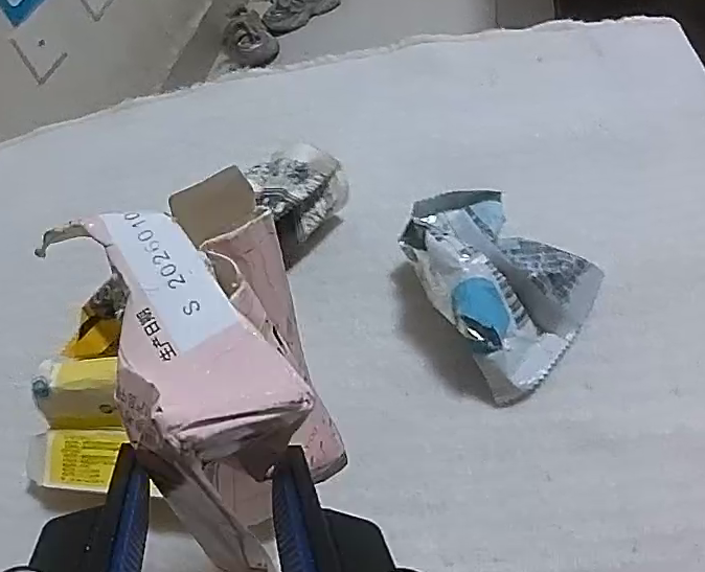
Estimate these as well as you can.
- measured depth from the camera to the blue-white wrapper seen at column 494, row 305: 0.25 m
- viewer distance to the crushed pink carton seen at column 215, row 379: 0.11 m
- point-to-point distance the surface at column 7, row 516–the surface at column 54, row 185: 0.24 m
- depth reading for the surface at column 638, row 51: 0.36 m
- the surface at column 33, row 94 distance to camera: 0.84 m
